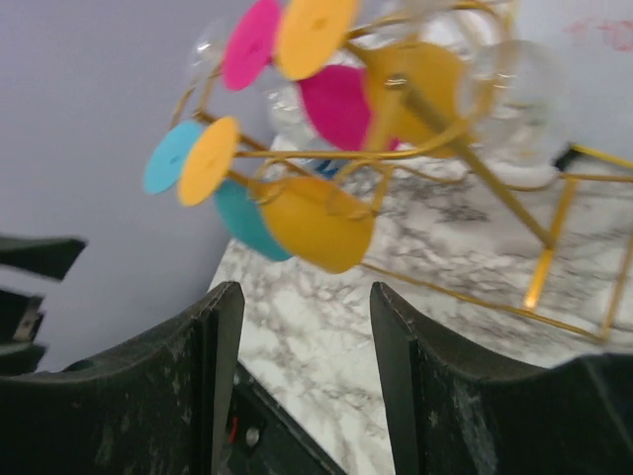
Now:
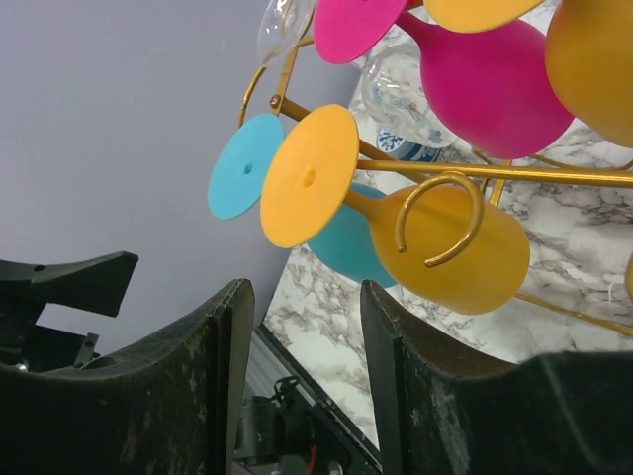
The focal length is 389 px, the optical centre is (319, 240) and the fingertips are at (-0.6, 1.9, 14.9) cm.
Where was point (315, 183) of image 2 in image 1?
[213, 166]
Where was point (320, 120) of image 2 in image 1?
[222, 125]
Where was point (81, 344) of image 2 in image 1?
[27, 306]
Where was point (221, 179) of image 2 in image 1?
[153, 168]
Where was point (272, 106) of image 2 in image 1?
[194, 116]
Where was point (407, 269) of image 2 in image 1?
[292, 240]
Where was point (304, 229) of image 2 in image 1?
[203, 193]
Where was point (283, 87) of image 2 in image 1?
[203, 103]
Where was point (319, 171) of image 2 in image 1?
[217, 158]
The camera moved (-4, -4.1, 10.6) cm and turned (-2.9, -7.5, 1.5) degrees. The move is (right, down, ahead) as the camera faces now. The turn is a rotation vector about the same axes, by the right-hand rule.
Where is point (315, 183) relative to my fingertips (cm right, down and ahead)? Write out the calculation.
Same point in image 1: (213, 166)
Lens distortion: small
Without the rotation = (213, 166) rotated by (2.9, 7.5, -1.5) degrees = (263, 150)
Shift in x = 263 - 315 = -52 px
Pixels from centre = 263 - 319 = -56 px
Depth = (focal length × move right - pixels from centre × move ahead) / shift = (389 × (-4) - (-56) × 10.6) / (-52) = (-1556 - (-593.6)) / (-52) = -962.4 / (-52) = 18.5 cm
Right of the camera = (x - centre x) × depth / focal length = (315 - 319) × 18.5 / 389 = -0.2 cm
Down from the camera = (y - centre y) × depth / focal length = (183 - 240) × 18.5 / 389 = -2.7 cm
From the fingertips = (right, down, depth) - fingertips = (-0.2, -2.7, 18.5) - (-0.6, 1.9, 14.9) = (0.4, -4.6, 3.6) cm
Between the fingers? no
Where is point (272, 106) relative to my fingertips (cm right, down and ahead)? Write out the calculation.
Same point in image 1: (194, 116)
Lens distortion: small
Without the rotation = (194, 116) rotated by (2.9, 7.5, -1.5) degrees = (243, 101)
Shift in x = 243 - 272 = -29 px
Pixels from centre = 243 - 319 = -76 px
Depth = (focal length × move right - pixels from centre × move ahead) / shift = (389 × (-4) - (-76) × 10.6) / (-29) = (-1556 - (-805.6)) / (-29) = -750.4 / (-29) = 25.9 cm
Right of the camera = (x - centre x) × depth / focal length = (272 - 319) × 25.9 / 389 = -3.1 cm
Down from the camera = (y - centre y) × depth / focal length = (106 - 240) × 25.9 / 389 = -8.9 cm
From the fingertips = (right, down, depth) - fingertips = (-3.1, -8.9, 25.9) - (-0.6, 1.9, 14.9) = (-2.5, -10.8, 11.0) cm
Between the fingers? no
